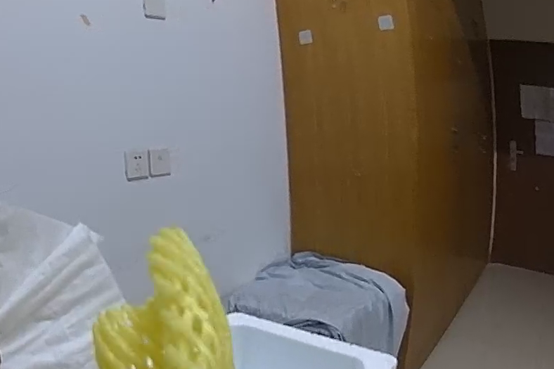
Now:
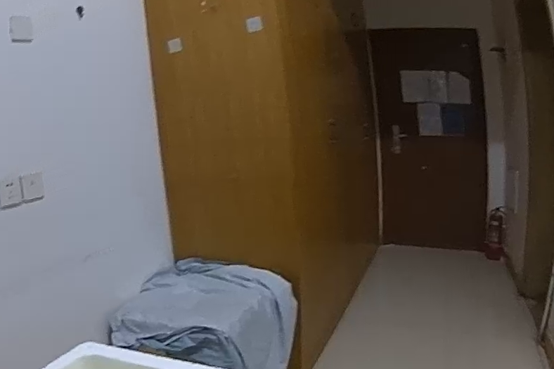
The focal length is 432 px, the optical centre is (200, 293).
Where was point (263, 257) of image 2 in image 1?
[379, 259]
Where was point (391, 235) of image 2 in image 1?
[499, 254]
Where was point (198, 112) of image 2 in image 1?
[326, 106]
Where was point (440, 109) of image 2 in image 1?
out of view
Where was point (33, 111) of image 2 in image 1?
[164, 88]
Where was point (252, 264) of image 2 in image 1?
[368, 265]
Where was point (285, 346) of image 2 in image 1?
[392, 352]
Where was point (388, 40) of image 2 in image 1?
[508, 52]
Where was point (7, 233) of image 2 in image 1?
[130, 205]
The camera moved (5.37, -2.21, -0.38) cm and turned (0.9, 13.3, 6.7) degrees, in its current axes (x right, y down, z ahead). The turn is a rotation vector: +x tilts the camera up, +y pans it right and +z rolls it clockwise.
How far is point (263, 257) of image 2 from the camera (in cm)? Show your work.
Same point in image 1: (379, 259)
Lens distortion: too large to triangulate
Depth ≈ 174.8 cm
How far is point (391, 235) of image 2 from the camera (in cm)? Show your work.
Same point in image 1: (499, 254)
Lens distortion: too large to triangulate
Depth ≈ 378.5 cm
